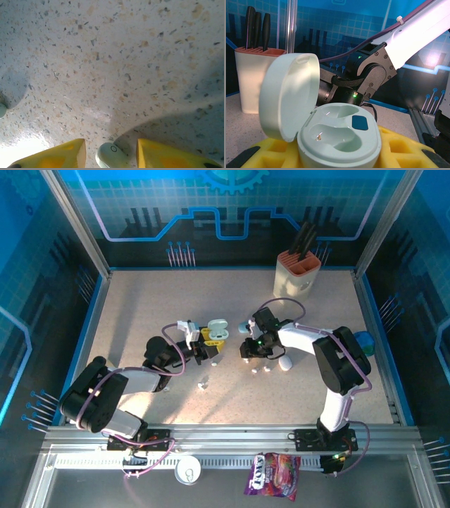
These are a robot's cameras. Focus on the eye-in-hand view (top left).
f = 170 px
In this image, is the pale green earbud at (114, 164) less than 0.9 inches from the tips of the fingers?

Yes

